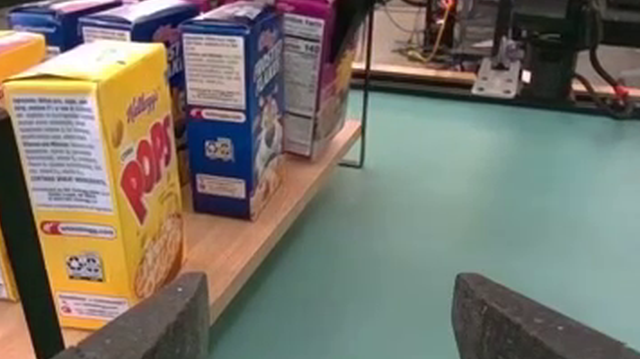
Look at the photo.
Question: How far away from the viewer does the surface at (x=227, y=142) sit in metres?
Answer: Its depth is about 0.350 m.

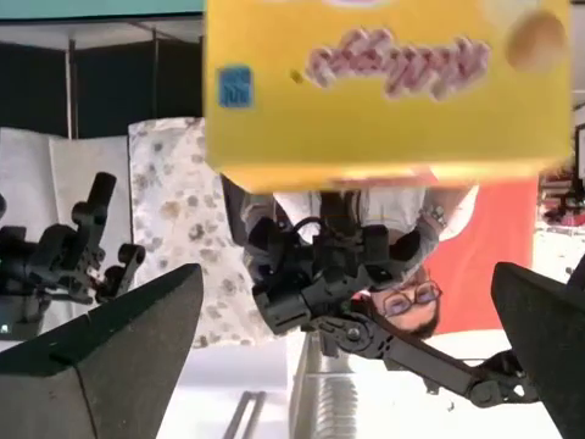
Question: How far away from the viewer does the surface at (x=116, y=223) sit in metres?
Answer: Its depth is about 2.081 m.

